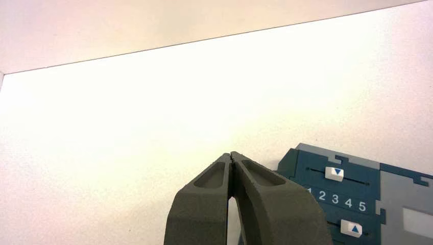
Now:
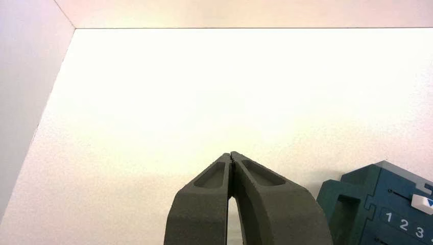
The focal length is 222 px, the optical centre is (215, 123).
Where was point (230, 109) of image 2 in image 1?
[171, 123]
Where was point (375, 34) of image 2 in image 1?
[291, 31]
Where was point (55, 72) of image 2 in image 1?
out of view
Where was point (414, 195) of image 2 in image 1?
[326, 168]
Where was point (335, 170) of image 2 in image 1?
[274, 160]
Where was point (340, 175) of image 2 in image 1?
[277, 163]
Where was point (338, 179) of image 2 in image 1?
[276, 168]
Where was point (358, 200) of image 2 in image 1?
hidden
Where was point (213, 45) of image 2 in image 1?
[147, 66]
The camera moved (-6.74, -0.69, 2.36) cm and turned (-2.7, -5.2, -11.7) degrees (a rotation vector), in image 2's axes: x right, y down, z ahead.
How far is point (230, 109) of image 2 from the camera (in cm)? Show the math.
Match in image 1: (171, 123)
Lens distortion: small
With the camera's turn undone = (171, 123) rotated by (2.7, 5.2, 11.7) degrees = (193, 106)
Parallax in x = 193 - 230 = -37 px
Pixels from centre = 193 - 215 = -22 px
Depth = (focal length × move right - pixels from centre × move ahead) / parallax = (222 × (-6.74) - (-22) × 2.36) / (-37) = (-1496.28 - (-51.92)) / (-37) = -1444.36 / (-37) = 39.0 cm
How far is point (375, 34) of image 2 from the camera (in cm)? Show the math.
Match in image 1: (291, 31)
Lens distortion: small
With the camera's turn undone = (291, 31) rotated by (2.7, 5.2, 11.7) degrees = (336, 35)
Parallax in x = 336 - 375 = -39 px
Pixels from centre = 336 - 215 = 121 px
Depth = (focal length × move right - pixels from centre × move ahead) / parallax = (222 × (-6.74) - 121 × 2.36) / (-39) = (-1496.28 - 285.56) / (-39) = -1781.84 / (-39) = 45.7 cm
